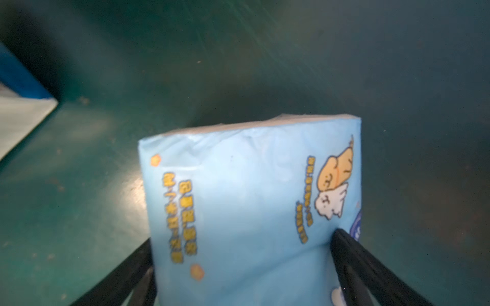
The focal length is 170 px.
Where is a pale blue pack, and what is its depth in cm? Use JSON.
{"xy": [252, 189], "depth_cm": 6.7}
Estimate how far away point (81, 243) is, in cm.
12.9
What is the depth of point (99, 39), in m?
0.119
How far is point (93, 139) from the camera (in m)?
0.123
